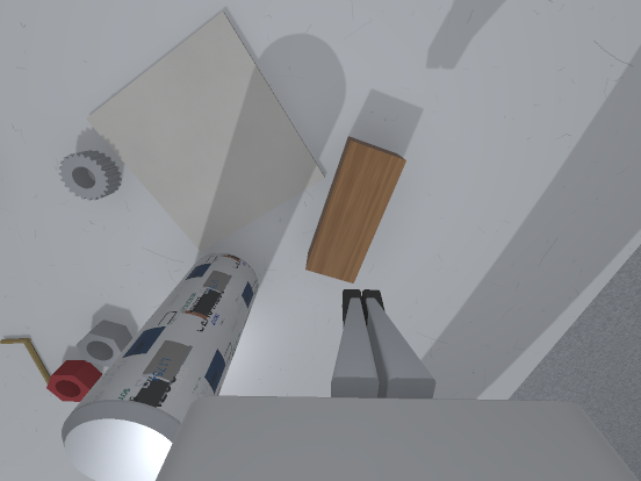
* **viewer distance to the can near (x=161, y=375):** 13.5 cm
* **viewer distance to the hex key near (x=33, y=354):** 28.3 cm
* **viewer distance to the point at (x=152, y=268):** 24.8 cm
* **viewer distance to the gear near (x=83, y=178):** 21.3 cm
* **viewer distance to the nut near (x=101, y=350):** 27.3 cm
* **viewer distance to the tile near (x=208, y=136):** 20.3 cm
